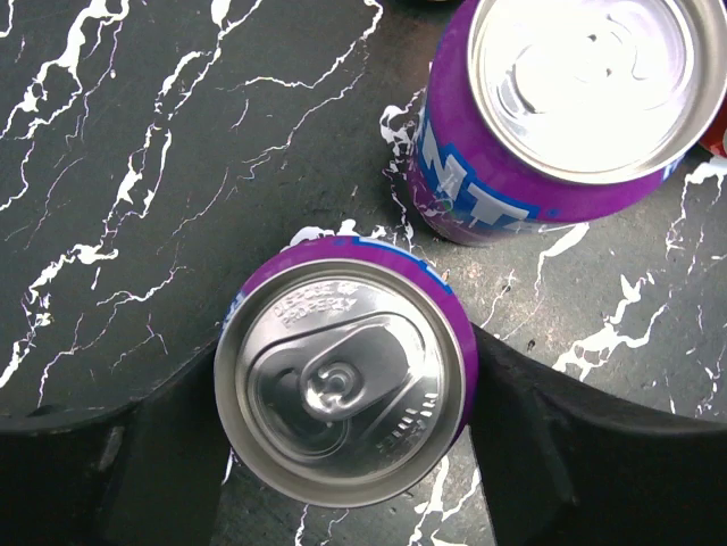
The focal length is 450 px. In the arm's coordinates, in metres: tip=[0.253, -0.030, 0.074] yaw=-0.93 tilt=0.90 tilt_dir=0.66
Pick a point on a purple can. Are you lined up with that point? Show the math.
Purple can: at (347, 355)
Where the gripper would land, going straight down: (349, 332)
Offset right in the image: about 0.002 m
Offset up in the image: about 0.000 m
Image right, in the arm's axes = (cos(yaw), sin(yaw)) = (cos(-0.93), sin(-0.93)) = (0.598, -0.802)
Image up, in the arm's axes = (-sin(yaw), cos(yaw)) = (0.802, 0.598)
Move = offset right * image right + offset up * image up = 0.002 * (0.598, -0.802) + 0.000 * (0.802, 0.598) = (0.001, -0.002) m
New position = tip + move = (0.253, -0.030) + (0.001, -0.002) = (0.254, -0.032) m
Length of the move = sqrt(0.001^2 + (-0.002)^2) = 0.002 m
Lined up (within 0.02 m)? 0.002 < 0.02, so yes
